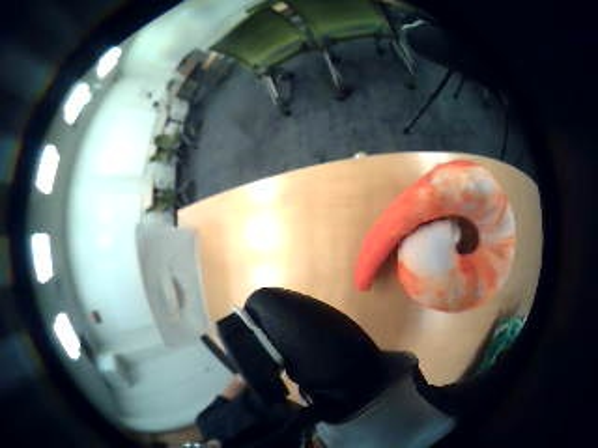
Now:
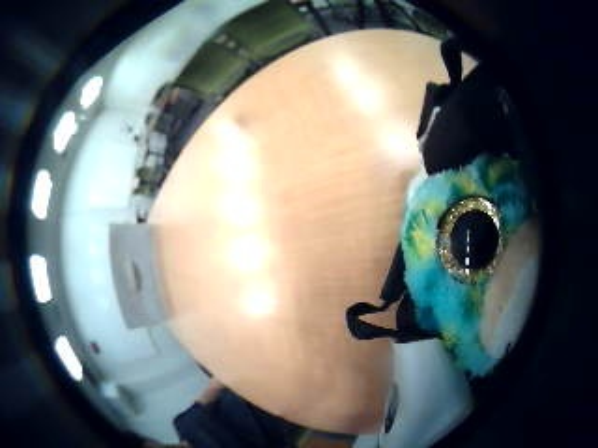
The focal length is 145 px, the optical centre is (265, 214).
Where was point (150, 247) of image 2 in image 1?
[194, 259]
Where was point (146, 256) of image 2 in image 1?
[190, 270]
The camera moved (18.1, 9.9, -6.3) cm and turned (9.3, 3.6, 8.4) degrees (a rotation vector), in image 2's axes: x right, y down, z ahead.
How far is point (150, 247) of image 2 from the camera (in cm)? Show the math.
Match in image 1: (194, 259)
Lens distortion: too large to triangulate
Depth by eye ≈ 38.0 cm
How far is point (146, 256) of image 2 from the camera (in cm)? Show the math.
Match in image 1: (190, 270)
Lens distortion: too large to triangulate
Depth by eye ≈ 36.2 cm
